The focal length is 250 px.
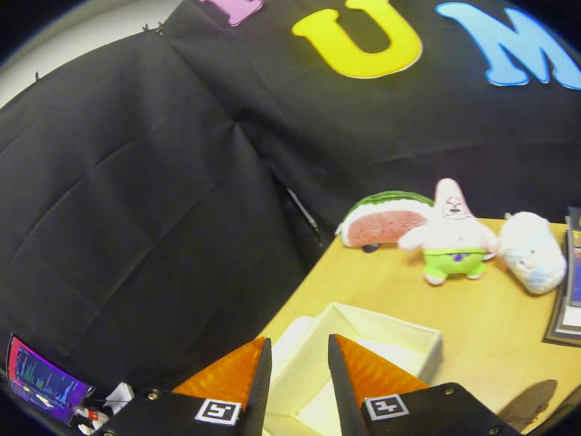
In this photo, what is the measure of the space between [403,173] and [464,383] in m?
0.66

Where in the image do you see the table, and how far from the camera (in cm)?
[483,321], 31.6 cm

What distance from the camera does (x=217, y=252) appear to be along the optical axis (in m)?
0.92

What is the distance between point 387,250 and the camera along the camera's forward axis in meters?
0.63

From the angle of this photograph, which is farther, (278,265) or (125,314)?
(278,265)

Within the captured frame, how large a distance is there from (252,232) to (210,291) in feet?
1.07

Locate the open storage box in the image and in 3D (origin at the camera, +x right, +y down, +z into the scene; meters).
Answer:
[385,328], at (0.148, 0.193, 0.324)

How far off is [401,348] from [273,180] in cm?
93.4

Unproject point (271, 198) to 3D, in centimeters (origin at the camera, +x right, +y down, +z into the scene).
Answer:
(-8.4, -10.3, 109.7)

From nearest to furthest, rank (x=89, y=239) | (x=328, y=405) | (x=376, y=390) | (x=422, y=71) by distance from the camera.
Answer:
1. (x=376, y=390)
2. (x=328, y=405)
3. (x=422, y=71)
4. (x=89, y=239)

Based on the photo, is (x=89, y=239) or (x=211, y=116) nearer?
(x=89, y=239)

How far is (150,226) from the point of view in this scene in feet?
2.54

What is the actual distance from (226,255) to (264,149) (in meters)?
0.53

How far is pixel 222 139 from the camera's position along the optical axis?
97.8cm

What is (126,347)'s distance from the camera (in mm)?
630

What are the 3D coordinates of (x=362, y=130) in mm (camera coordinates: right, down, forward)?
(217, -312, 693)

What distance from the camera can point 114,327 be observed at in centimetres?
62.2

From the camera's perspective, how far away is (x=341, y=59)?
569 millimetres

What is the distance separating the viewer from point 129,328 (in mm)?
657
